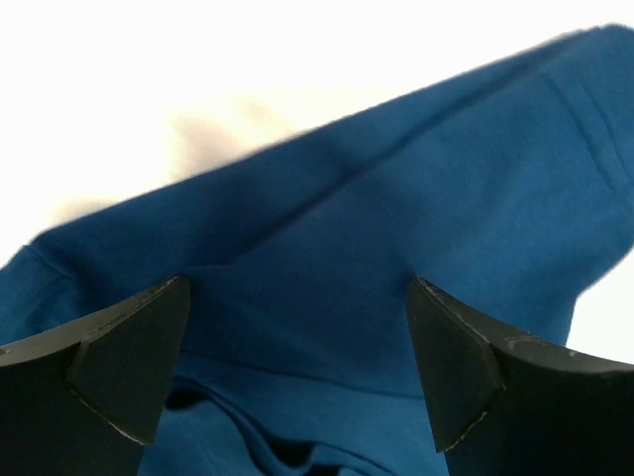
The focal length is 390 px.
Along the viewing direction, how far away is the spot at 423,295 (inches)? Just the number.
4.9

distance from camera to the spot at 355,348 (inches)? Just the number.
6.4

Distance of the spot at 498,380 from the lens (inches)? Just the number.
2.9

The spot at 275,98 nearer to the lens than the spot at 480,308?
Yes.

